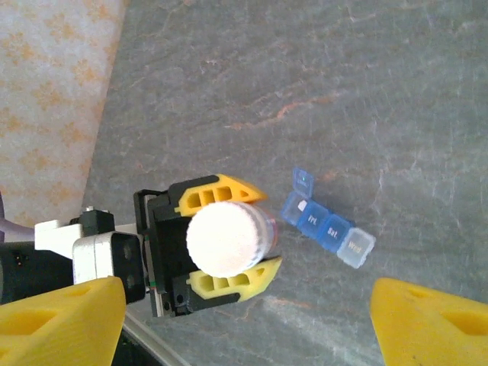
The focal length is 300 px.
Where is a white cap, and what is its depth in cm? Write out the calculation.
Location: (227, 240)
Opposite edges: (189, 252), (265, 223)
Size in pixels = sqrt((265 - 189)^2 + (252 - 223)^2) = 81 px
Real size ≈ 4.5 cm
Depth = focal length * real size / size in pixels = 300 * 4.5 / 81 = 16.7 cm
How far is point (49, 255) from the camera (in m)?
0.183
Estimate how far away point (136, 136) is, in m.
0.594
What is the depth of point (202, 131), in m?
0.498
